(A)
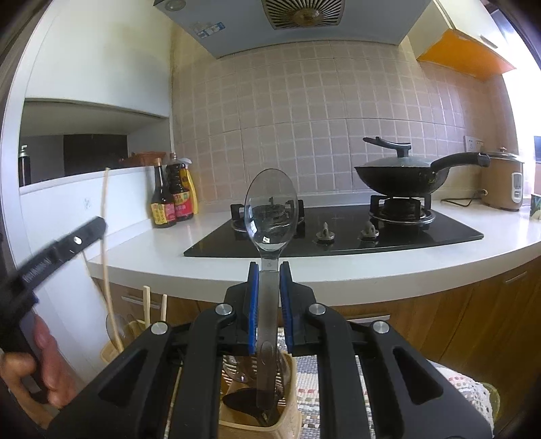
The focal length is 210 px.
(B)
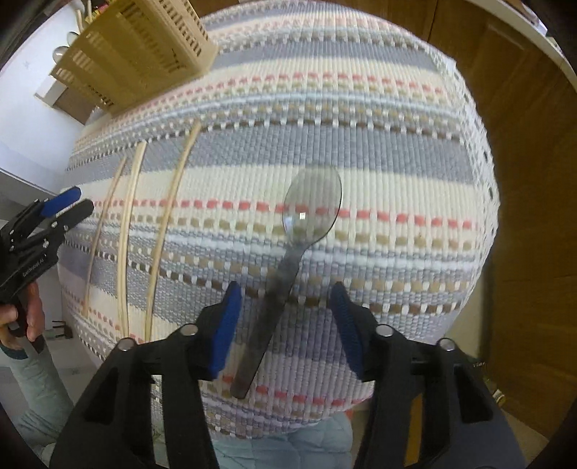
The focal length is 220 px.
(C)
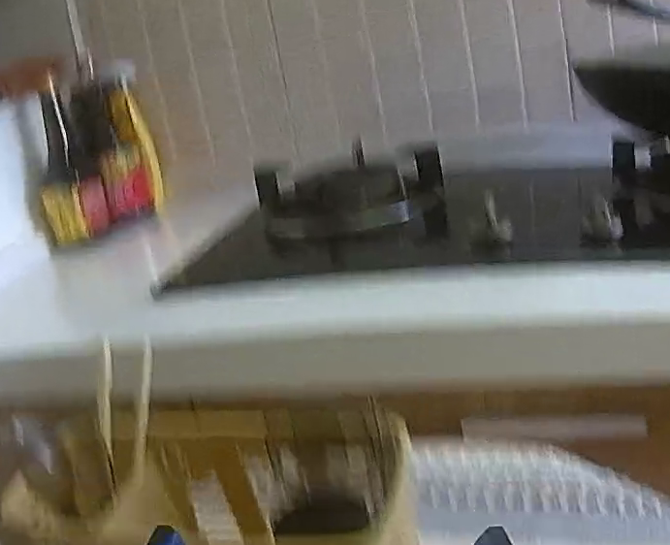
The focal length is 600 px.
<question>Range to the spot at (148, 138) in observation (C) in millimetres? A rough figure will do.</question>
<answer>1006 mm.</answer>
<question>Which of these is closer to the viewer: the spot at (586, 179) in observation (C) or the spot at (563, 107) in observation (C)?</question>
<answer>The spot at (586, 179) in observation (C).</answer>
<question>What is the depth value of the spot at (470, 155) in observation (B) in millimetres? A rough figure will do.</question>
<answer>123 mm.</answer>
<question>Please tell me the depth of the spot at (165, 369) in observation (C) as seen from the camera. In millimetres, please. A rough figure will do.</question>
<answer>464 mm.</answer>
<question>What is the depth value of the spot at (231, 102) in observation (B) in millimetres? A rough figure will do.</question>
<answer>171 mm.</answer>
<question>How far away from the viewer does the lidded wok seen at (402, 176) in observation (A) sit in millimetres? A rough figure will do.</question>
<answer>427 mm.</answer>
